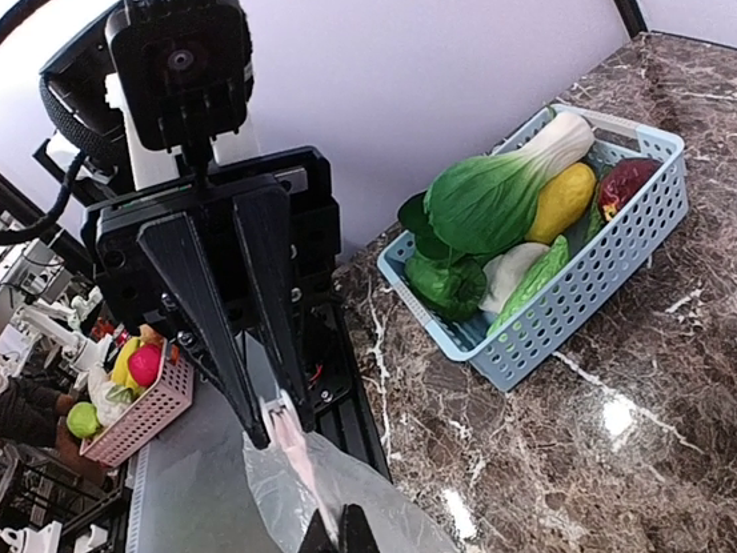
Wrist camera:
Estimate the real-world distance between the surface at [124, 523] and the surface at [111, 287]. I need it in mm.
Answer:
707
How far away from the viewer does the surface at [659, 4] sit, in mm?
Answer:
569
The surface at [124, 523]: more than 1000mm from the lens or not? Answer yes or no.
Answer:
No.
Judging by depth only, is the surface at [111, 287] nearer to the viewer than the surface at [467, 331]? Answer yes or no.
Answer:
Yes.
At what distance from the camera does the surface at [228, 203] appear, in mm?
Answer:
154
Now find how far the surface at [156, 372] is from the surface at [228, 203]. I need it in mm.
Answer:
679
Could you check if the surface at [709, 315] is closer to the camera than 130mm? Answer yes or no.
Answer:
No.
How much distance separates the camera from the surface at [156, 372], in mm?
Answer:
723
